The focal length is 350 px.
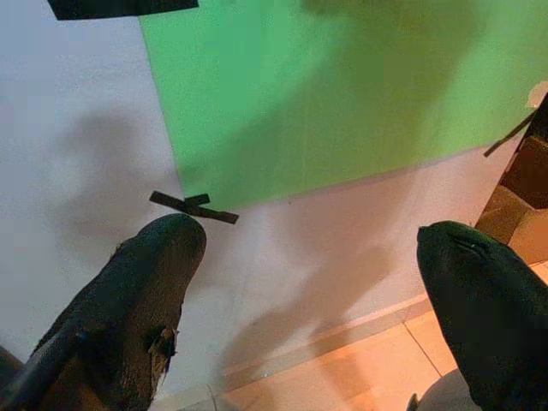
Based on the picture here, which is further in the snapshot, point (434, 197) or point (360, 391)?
point (360, 391)

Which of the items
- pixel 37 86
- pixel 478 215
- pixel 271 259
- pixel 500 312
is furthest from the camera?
pixel 478 215

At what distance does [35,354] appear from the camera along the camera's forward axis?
0.06 metres

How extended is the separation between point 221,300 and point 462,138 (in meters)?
0.49

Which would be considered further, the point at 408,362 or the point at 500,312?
the point at 408,362

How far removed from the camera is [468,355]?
7.9 cm

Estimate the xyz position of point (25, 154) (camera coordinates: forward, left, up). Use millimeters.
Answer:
(339, 242, 49)

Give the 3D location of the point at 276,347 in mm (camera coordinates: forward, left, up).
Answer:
(826, 0, -333)

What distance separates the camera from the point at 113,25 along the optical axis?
11.69 inches

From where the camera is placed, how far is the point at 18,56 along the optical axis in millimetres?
287

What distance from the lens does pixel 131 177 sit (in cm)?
39.5

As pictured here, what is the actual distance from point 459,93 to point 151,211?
1.503 feet

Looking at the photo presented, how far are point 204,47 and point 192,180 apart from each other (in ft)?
0.51

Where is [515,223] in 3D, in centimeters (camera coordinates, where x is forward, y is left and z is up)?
(91.8, -62.1, -4.7)

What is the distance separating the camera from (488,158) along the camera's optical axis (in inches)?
26.42

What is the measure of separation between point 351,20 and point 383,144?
0.625ft

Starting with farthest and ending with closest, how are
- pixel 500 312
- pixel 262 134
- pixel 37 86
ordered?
pixel 262 134 → pixel 37 86 → pixel 500 312

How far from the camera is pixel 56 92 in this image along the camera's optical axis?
1.031ft

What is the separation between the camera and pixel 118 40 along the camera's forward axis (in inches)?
12.02

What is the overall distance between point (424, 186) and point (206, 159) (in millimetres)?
409

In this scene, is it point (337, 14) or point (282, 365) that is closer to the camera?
point (337, 14)

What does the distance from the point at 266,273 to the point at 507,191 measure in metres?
0.73

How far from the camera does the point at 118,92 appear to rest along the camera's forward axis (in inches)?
13.13
